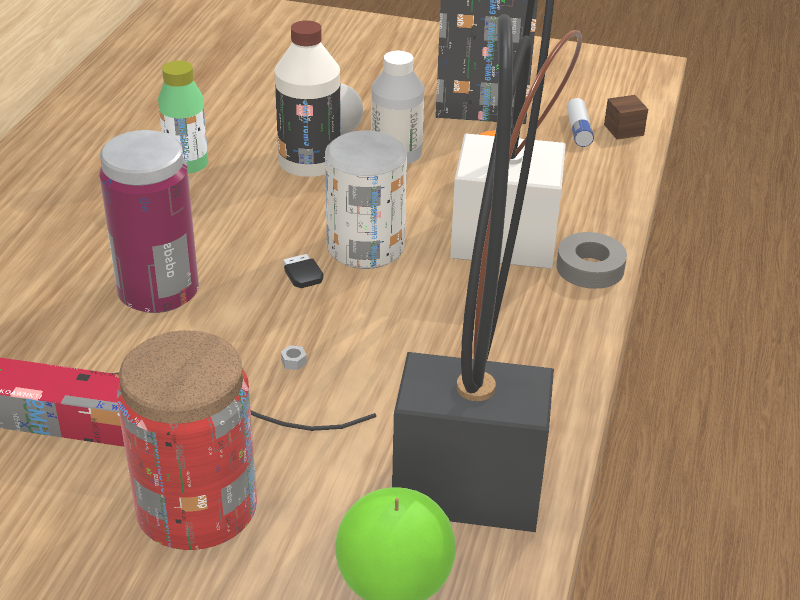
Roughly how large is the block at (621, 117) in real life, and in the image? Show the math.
True size ≈ 4.6 cm
Edge pixels: (605, 120), (647, 114)
Size in pixels = √((647 − 605)² + (120 − 114)²) = 42 px
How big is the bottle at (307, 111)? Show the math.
True size ≈ 15.9 cm
Edge pixels: (306, 20), (309, 176)
Size in pixels = √((309 − 306)² + (176 − 20)²) = 156 px
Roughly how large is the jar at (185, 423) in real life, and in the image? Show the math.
True size ≈ 15.6 cm
Edge pixels: (177, 331), (196, 549)
Size in pixels = √((196 − 177)² + (549 − 331)²) = 219 px
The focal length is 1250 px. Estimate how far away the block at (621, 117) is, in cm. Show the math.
Depth = focal length × true size ÷ size in pixels = 1250 × 4.6 ÷ 42 = 136.9 cm
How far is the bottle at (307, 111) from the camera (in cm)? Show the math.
Depth = focal length × true size ÷ size in pixels = 1250 × 15.9 ÷ 156 = 127.4 cm
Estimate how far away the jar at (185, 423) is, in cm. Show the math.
Depth = focal length × true size ÷ size in pixels = 1250 × 15.6 ÷ 219 = 89.0 cm
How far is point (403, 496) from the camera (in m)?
0.845
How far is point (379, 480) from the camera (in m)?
0.958
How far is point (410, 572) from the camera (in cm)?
81.9
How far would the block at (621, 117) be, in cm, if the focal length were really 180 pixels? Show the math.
Depth = focal length × true size ÷ size in pixels = 180 × 4.6 ÷ 42 = 19.7 cm
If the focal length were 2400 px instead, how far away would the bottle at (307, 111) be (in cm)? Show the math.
Depth = focal length × true size ÷ size in pixels = 2400 × 15.9 ÷ 156 = 244.6 cm
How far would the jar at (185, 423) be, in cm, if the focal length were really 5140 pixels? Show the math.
Depth = focal length × true size ÷ size in pixels = 5140 × 15.6 ÷ 219 = 366.1 cm
